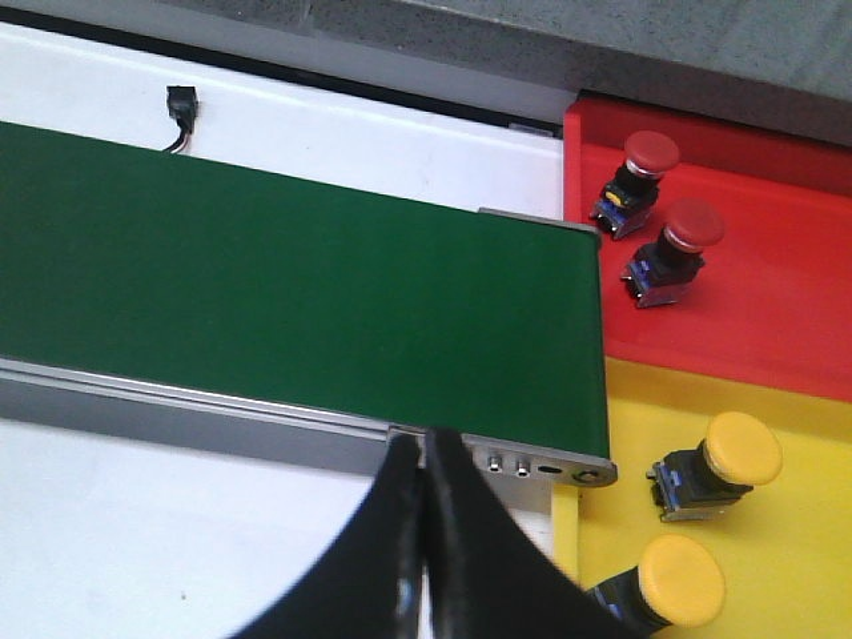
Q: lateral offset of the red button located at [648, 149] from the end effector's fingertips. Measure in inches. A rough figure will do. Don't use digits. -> Six inches right
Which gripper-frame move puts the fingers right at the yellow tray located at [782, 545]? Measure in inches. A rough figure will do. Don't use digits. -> Eight inches right, seven inches down, eight inches forward
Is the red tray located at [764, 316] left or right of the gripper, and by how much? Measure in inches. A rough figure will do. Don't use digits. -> Nine inches right
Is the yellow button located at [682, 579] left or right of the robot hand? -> Right
